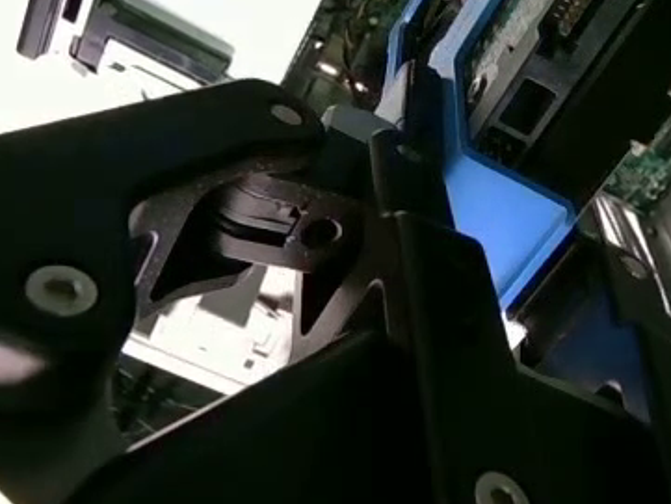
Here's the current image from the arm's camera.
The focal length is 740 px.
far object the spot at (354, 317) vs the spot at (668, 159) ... spot at (668, 159)
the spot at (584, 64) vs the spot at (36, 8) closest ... spot at (584, 64)
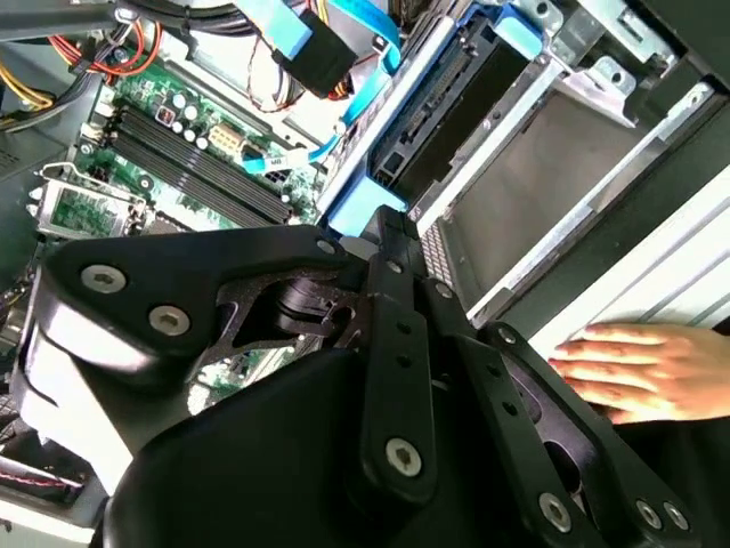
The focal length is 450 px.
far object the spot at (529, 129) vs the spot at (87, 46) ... spot at (529, 129)
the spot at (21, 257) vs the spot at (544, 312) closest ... spot at (544, 312)
